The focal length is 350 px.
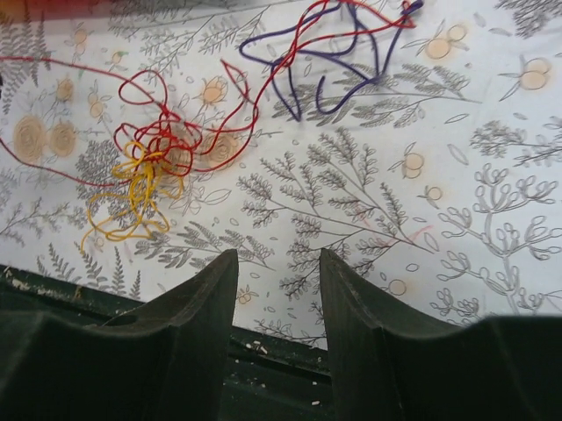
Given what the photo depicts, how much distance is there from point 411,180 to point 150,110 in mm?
183

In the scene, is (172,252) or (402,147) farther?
(172,252)

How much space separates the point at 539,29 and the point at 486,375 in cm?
19.5

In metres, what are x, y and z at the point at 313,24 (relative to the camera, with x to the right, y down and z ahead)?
(0.019, -0.112, 0.202)

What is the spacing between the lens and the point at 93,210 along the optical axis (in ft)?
0.878

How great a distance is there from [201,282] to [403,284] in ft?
0.413

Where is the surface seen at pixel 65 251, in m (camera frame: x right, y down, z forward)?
(-0.177, 0.030, 0.280)

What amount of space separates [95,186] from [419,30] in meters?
0.246

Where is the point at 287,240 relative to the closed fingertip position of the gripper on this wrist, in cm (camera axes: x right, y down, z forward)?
(0.5, -0.3, 6.2)

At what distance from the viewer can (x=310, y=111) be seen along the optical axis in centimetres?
20.4

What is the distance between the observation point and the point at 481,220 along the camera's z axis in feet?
0.573

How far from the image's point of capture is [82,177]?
0.270 metres

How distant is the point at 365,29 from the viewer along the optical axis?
19.2cm

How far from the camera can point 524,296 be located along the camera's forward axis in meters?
0.169

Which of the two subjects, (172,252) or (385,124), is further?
(172,252)

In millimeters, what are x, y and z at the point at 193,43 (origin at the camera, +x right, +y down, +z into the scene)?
(-59, -115, 231)

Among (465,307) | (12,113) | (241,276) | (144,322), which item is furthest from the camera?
(12,113)

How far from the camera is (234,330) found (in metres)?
0.229

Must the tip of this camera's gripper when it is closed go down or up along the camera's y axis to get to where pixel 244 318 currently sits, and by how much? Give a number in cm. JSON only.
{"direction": "down", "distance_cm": 4.9}

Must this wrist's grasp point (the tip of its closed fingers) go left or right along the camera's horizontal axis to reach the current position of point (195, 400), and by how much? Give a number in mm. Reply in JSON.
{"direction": "left", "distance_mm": 19}

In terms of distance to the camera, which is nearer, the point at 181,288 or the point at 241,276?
the point at 181,288

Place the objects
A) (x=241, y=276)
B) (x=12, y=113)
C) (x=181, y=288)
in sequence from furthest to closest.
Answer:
(x=12, y=113) → (x=241, y=276) → (x=181, y=288)

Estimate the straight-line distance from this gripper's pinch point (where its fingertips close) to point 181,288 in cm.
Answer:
5.7

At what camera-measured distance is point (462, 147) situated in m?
0.177

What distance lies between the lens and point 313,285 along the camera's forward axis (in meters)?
0.207

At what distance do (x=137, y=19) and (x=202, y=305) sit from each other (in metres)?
0.244

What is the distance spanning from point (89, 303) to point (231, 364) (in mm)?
137
